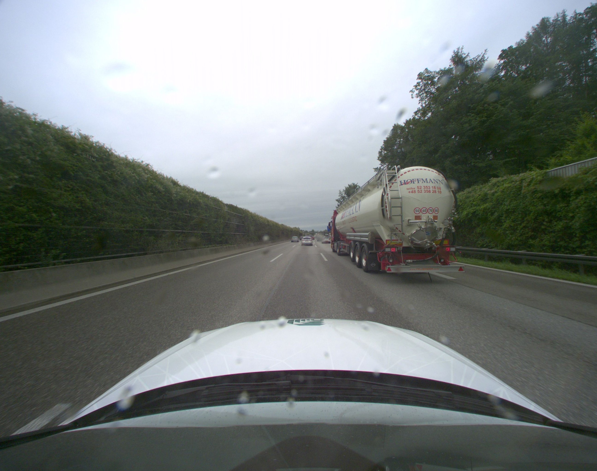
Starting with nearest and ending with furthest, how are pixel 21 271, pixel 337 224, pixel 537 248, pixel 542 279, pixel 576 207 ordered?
pixel 21 271 → pixel 542 279 → pixel 576 207 → pixel 537 248 → pixel 337 224

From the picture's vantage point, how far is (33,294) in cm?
521

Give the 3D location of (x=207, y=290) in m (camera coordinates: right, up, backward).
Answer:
(-2.72, -1.59, -6.35)

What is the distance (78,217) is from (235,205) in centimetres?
1658

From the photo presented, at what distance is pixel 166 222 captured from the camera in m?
11.7

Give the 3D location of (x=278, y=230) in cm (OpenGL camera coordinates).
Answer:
(-541, 82, -4912)

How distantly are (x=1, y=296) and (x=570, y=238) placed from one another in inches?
722

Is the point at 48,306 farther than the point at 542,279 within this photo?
No

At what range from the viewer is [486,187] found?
13432 mm

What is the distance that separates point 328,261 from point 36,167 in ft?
38.5

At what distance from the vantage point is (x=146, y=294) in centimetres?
595

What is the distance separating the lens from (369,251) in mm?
8599

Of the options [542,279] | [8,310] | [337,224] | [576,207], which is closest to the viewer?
[8,310]

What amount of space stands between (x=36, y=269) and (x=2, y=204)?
1.84 meters

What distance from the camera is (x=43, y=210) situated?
238 inches

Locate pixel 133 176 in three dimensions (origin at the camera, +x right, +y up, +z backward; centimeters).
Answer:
(-680, 230, -896)

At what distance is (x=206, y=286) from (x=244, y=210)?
20056 mm

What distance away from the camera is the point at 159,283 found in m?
7.42

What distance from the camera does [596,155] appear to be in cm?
916

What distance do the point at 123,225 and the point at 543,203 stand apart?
690 inches

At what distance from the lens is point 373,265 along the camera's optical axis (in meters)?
8.09

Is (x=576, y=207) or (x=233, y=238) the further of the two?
(x=233, y=238)

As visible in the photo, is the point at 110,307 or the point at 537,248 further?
the point at 537,248
